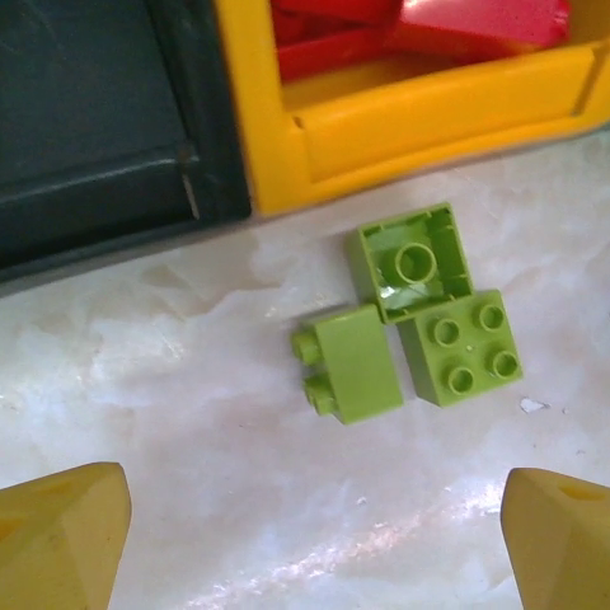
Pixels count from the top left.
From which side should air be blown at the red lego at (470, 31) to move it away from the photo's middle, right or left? Left
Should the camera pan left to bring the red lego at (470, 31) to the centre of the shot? No
